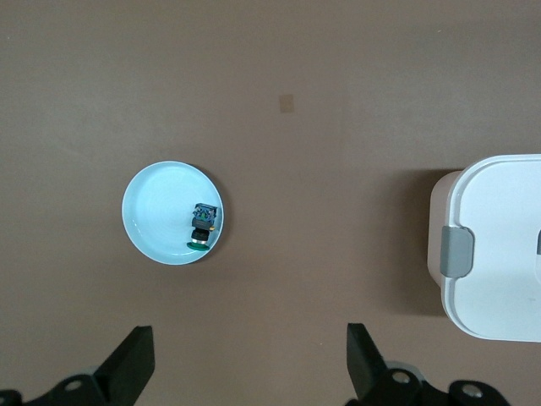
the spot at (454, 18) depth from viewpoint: 20 in.
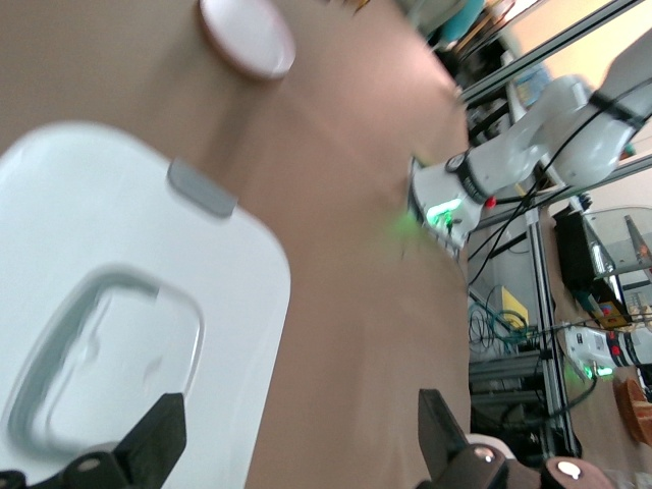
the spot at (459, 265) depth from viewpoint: 40 in.
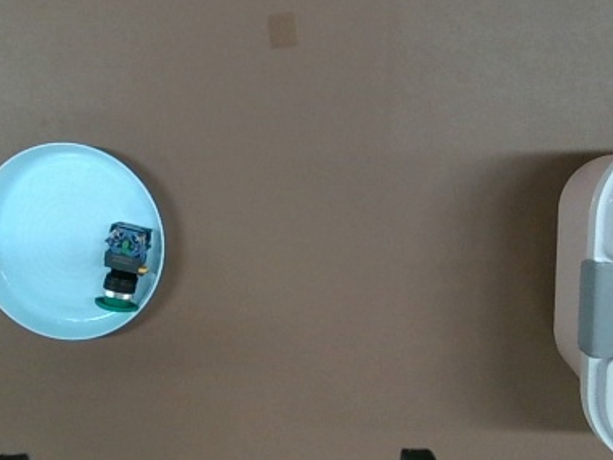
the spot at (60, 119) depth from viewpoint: 22 in.
